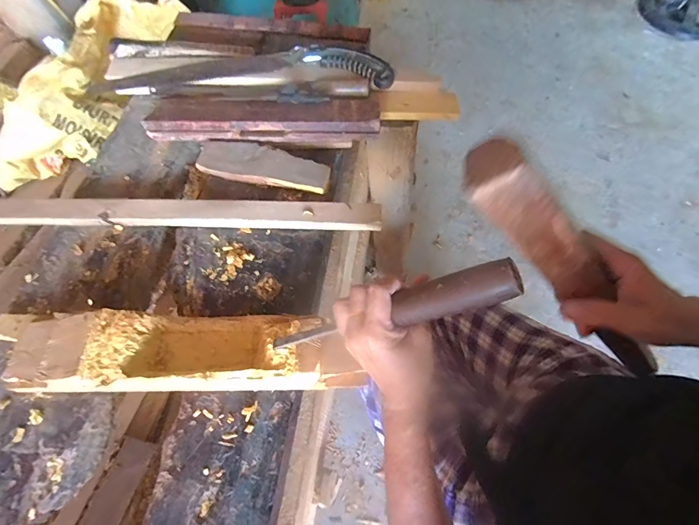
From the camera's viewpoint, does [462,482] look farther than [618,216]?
No

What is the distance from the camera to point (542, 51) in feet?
5.87

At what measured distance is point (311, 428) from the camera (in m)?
0.49

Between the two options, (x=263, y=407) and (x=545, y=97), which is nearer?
(x=263, y=407)

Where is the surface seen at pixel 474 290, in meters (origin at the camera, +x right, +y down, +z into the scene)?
(0.099, 0.022, 0.298)

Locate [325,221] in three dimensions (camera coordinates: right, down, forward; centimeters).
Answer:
(-3.3, -5.7, 52.0)

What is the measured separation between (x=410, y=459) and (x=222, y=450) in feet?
0.71

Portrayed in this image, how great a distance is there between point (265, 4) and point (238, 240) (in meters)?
1.42

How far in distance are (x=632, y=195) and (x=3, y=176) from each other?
2.04 meters

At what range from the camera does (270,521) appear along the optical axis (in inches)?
15.31

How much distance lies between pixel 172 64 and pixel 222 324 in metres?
0.47

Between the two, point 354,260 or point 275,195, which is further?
point 354,260

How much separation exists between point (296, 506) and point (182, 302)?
0.952 feet

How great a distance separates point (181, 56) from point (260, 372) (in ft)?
1.86

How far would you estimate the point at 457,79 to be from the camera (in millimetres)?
1649

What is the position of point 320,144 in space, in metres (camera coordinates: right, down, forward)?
(-0.045, -0.184, 0.584)

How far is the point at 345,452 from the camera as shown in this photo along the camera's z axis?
1.01 m

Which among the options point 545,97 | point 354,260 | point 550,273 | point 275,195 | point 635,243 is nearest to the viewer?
point 550,273

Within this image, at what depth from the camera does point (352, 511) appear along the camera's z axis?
37.92 inches

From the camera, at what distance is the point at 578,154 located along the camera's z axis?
1476 millimetres

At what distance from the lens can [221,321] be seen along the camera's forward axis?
0.46 m

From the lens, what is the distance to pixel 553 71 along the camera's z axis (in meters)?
1.70

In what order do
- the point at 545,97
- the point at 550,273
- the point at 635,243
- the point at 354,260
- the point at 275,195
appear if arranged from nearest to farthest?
the point at 550,273
the point at 275,195
the point at 354,260
the point at 635,243
the point at 545,97
